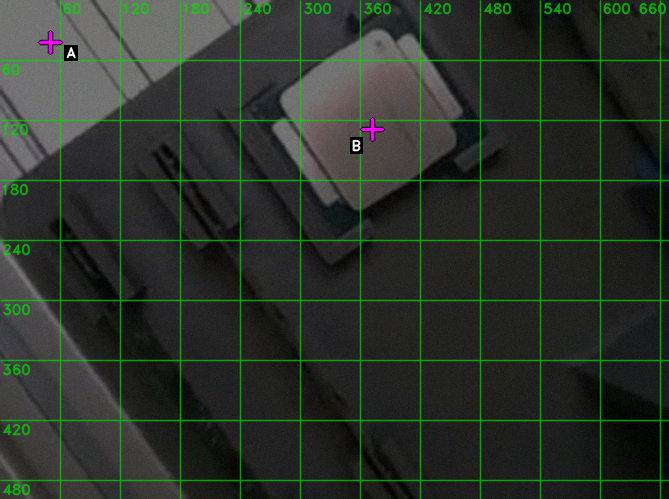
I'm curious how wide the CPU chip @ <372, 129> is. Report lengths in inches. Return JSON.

{"value_in": 1.7}

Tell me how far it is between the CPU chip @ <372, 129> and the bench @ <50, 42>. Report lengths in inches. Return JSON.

{"value_in": 4.1}

